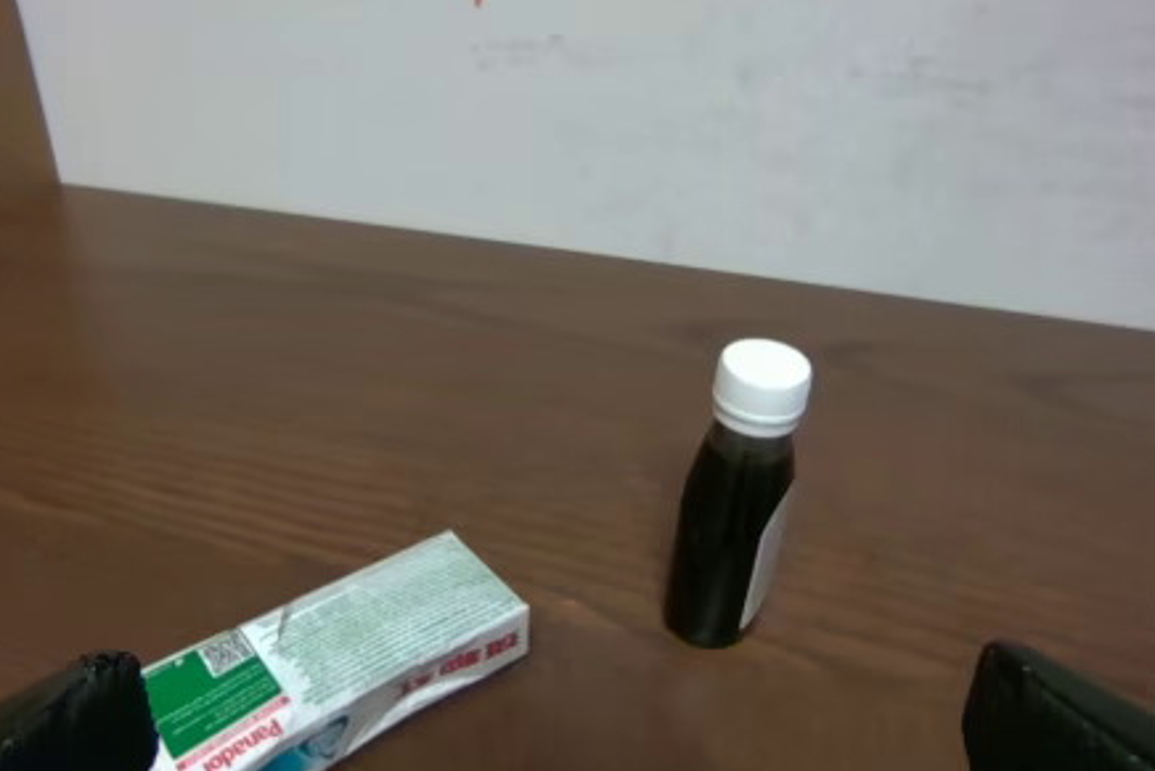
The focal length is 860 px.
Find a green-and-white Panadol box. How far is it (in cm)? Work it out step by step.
Position in the image: (282, 692)
Opposite edges: (289, 606), (368, 741)
Size in pixels = √((368 - 289)² + (741 - 606)²) = 156 px
Real size ≈ 5.0 cm
Distance = focal length · real size / size in pixels = 860 · 5.0 / 156 = 27.6 cm
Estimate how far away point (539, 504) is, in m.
0.386
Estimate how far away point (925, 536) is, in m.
0.379
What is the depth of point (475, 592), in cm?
29.9
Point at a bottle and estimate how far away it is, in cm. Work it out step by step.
Position in the image: (735, 502)
Opposite edges: (688, 483), (789, 504)
Size in pixels = √((789 - 688)² + (504 - 483)²) = 103 px
Real size ≈ 3.4 cm
Distance = focal length · real size / size in pixels = 860 · 3.4 / 103 = 28.4 cm
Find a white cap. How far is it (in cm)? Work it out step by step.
Position in the image: (764, 372)
Opposite edges: (751, 436), (770, 343)
Size in pixels = √((770 - 751)² + (436 - 343)²) = 95 px
Real size ≈ 3.1 cm
Distance = focal length · real size / size in pixels = 860 · 3.1 / 95 = 28.1 cm
